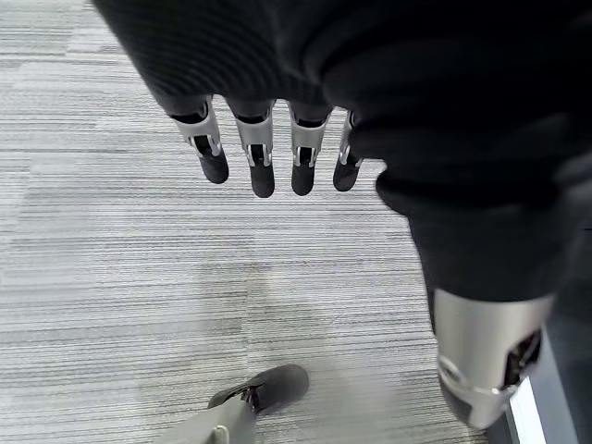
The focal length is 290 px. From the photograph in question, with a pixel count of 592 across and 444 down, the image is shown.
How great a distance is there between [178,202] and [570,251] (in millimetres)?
626

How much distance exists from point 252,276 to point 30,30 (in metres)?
0.823

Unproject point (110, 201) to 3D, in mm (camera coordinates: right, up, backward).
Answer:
(-384, 75, -581)

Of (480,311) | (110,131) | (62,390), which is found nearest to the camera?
(480,311)

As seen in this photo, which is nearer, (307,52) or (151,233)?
(307,52)

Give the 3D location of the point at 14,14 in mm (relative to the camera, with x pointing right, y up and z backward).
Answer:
(-728, 567, -705)

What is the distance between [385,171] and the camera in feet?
0.258

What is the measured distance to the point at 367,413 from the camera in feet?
1.677

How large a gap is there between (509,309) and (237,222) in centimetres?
56.4

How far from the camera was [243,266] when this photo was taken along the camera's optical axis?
1.875 feet

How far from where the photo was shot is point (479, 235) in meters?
0.066

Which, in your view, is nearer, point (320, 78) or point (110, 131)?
point (320, 78)

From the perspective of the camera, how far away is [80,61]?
0.680 meters

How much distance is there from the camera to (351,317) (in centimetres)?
56.4

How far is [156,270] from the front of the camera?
1.806 ft

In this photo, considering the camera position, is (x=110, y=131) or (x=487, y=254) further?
(x=110, y=131)

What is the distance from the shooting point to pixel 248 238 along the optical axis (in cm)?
59.2

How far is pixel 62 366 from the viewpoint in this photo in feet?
1.594

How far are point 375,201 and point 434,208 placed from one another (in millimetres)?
611

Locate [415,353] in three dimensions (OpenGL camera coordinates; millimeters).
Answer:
(216, -220, -555)

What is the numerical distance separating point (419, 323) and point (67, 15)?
3.666 ft

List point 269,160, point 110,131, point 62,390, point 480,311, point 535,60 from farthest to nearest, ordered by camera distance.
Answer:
point 110,131
point 62,390
point 269,160
point 480,311
point 535,60

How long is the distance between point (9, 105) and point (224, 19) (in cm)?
86.3
